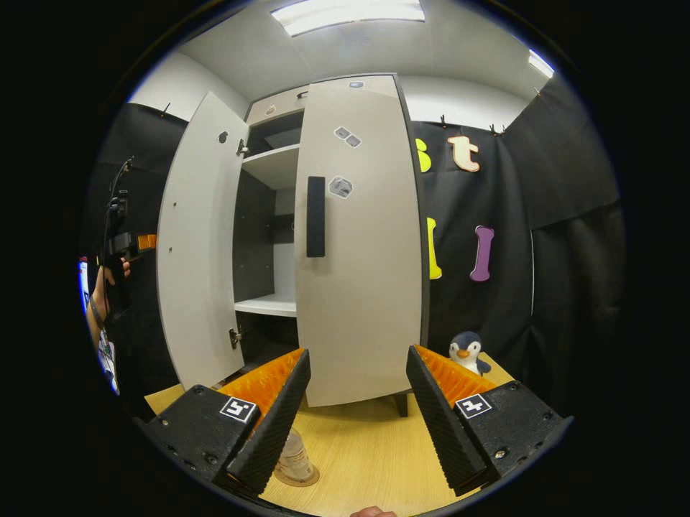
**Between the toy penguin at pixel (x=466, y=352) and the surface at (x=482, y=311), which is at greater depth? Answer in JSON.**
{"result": "surface at (x=482, y=311)"}

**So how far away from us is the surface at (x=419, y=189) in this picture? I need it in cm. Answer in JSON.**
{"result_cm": 37.5}

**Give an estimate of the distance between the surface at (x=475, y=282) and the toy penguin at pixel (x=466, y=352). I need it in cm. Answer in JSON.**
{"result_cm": 52.1}

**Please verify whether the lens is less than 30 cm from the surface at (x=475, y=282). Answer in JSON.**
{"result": false}

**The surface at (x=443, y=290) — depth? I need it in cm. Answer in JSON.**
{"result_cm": 86.4}

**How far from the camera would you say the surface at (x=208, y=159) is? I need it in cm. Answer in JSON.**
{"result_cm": 41.0}

